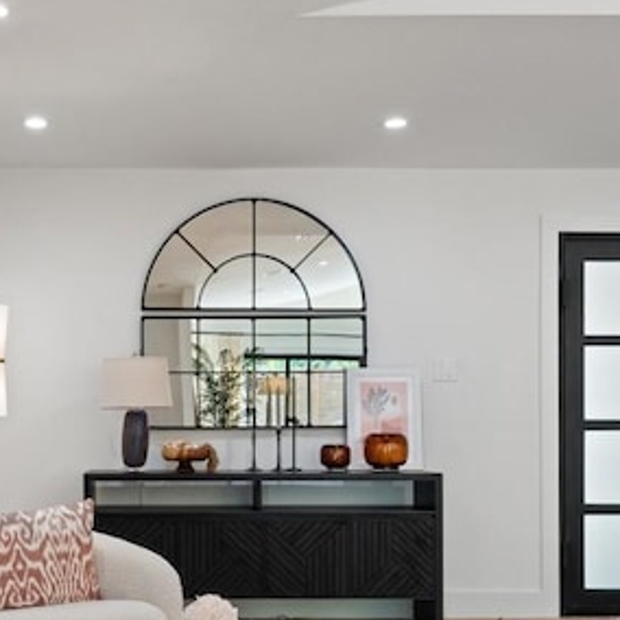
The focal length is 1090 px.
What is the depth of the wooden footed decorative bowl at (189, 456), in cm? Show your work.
Opposite edges: (161, 456), (218, 456)
Physical size ≈ 29.1 cm
Size in the image = 218 − 161 = 57 px
Depth = focal length × physical size / size in the image = 1090 × 29.1 / 57 = 556.5 cm
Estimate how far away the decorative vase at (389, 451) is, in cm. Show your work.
Opposite edges: (363, 451), (409, 451)
Physical size ≈ 23.6 cm
Size in the image = 409 − 363 = 46 px
Depth = focal length × physical size / size in the image = 1090 × 23.6 / 46 = 559.2 cm
